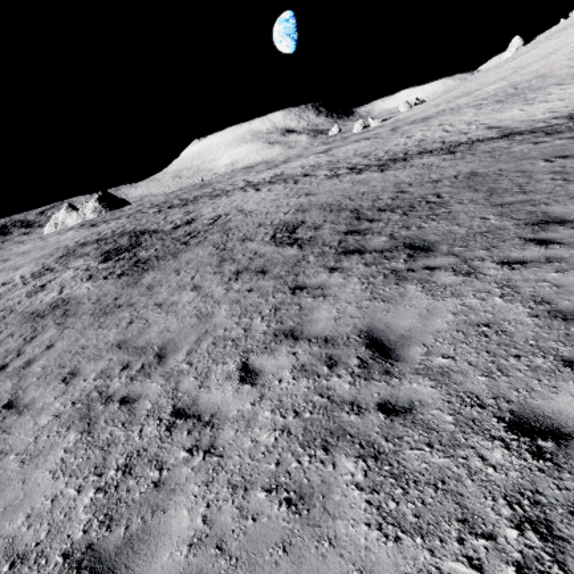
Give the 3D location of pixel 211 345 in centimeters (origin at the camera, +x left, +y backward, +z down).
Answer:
(137, -774, 101)

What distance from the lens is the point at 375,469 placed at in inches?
159

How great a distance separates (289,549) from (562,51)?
68021 mm

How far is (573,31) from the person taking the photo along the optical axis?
5781cm

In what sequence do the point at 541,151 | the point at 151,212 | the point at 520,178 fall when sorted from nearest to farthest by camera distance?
the point at 520,178, the point at 541,151, the point at 151,212

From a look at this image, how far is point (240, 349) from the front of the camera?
7.24m

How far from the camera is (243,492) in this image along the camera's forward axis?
426 cm

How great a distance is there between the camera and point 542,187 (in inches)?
437

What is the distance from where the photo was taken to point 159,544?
3984 mm

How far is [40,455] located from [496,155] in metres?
18.7

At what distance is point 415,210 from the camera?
12.8 meters

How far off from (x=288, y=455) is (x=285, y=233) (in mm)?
11131

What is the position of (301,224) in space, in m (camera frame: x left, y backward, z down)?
(-0.53, -15.83, -2.40)

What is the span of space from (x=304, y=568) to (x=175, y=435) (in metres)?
2.58

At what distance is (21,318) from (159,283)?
5.20 metres

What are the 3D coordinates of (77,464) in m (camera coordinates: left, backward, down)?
(2.62, -5.49, 2.18)

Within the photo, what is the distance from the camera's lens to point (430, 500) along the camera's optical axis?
3.61m

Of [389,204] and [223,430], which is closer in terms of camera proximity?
[223,430]

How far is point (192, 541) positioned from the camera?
3906 mm

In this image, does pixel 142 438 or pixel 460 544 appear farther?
pixel 142 438

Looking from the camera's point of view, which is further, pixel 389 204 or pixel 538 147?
pixel 538 147

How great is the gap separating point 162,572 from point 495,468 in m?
2.86

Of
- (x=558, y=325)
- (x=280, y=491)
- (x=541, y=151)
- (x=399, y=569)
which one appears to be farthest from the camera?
(x=541, y=151)
